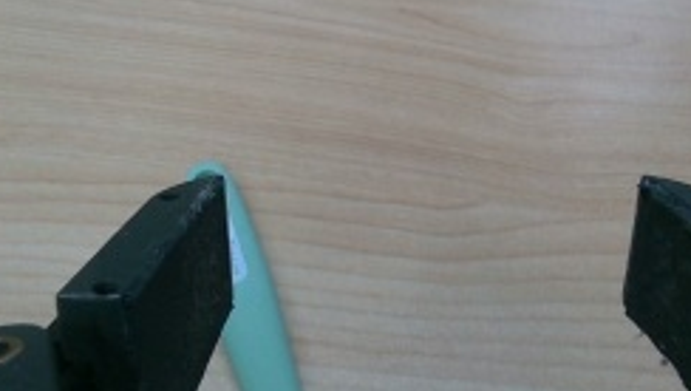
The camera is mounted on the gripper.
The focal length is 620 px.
Query: Assess if the spot at pixel [276, 347] is at a larger distance from the camera than the spot at pixel [80, 94].
Result: No
Query: So how far away from us is the green stick @ [261, 358] in this picture, in cm?
Result: 15 cm
Query: Estimate the true distance between the spot at pixel [327, 157] and the green stick @ [261, 358]. I need it in cm.
Result: 7 cm
Query: Between the spot at pixel [247, 194] and the spot at pixel [80, 94], what's the distance, in cm?
Result: 8 cm
Query: How far is the spot at pixel [24, 89] located from the spot at pixel [494, 18], in cm?
Result: 18 cm
Query: From the camera's viewpoint, is the spot at pixel [318, 381] closer in than the spot at pixel [247, 194]?
Result: Yes
Query: what is distance of the spot at pixel [494, 18] to the camera
I need it in cm.
Result: 24 cm
